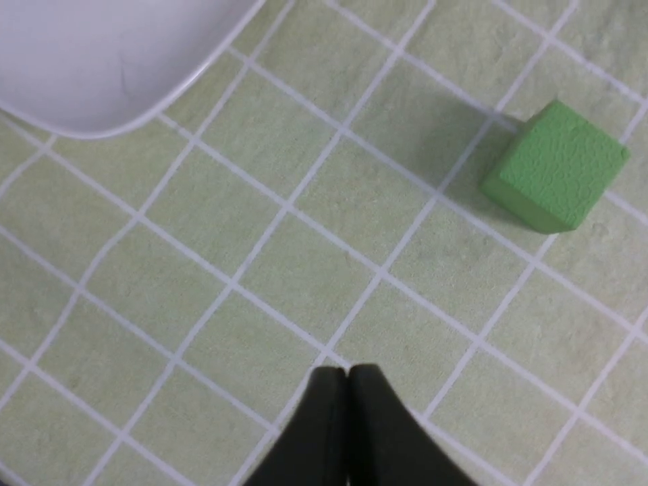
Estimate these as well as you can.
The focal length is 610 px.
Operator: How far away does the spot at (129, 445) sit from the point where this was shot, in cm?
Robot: Around 28.0 centimetres.
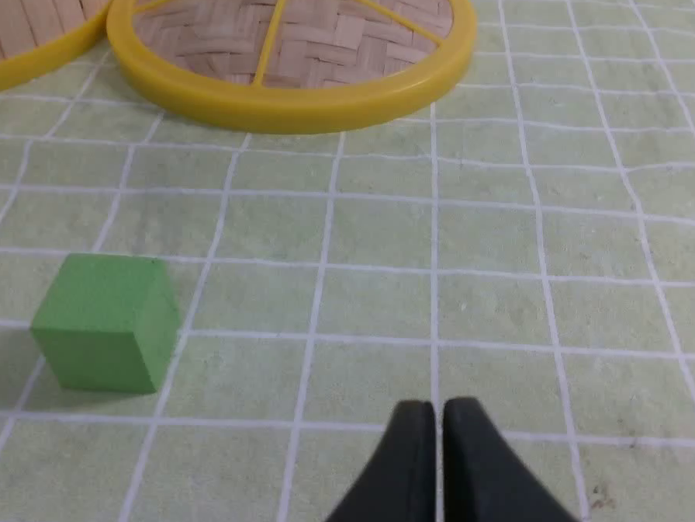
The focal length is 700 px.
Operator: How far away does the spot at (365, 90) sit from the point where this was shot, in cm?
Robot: Around 32.5 centimetres.
